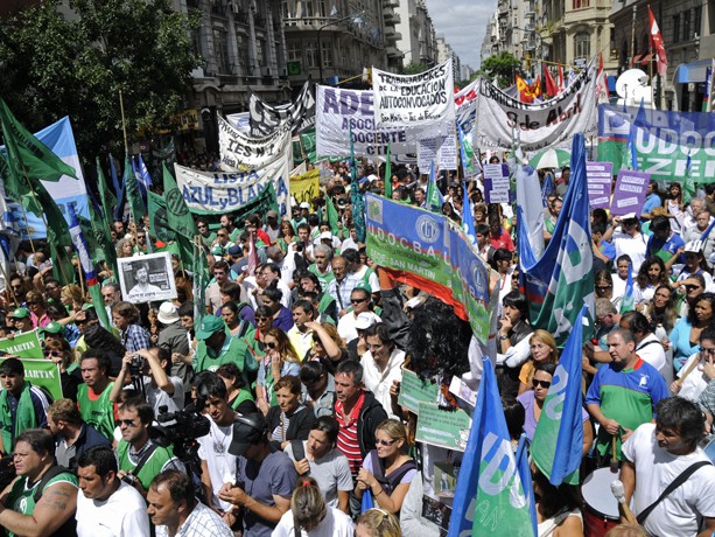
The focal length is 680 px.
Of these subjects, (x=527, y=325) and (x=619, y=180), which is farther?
(x=619, y=180)

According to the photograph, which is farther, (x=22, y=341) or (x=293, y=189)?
(x=293, y=189)

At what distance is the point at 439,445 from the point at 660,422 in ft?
3.73

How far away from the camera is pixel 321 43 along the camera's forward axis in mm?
63940

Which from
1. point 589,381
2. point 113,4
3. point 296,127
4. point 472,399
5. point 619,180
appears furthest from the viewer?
point 113,4

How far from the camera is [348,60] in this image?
70.9m

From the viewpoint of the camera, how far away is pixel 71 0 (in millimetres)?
18678

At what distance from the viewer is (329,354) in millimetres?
5403

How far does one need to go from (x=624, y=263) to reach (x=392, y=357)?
315 cm

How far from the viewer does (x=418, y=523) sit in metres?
3.70

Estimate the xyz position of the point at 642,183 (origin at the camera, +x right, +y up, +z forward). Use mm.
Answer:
(3757, 1116, 9028)

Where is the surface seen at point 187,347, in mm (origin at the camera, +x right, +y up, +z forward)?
(-1634, -755, 6564)

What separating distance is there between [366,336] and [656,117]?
7034mm

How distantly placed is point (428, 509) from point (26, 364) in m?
3.59

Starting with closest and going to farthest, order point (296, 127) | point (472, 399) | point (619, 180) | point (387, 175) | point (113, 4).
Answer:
point (472, 399), point (619, 180), point (387, 175), point (296, 127), point (113, 4)

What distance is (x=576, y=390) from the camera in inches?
142

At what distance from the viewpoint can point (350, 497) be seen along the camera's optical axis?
13.6 ft

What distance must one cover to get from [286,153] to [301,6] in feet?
182

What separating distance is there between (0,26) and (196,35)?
2138 centimetres

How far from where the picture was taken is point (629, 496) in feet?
12.5

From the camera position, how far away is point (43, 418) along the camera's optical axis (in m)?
5.22

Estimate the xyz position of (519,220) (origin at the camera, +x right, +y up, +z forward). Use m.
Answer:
(1.42, 0.42, 5.98)

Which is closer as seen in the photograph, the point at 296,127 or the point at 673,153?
the point at 673,153
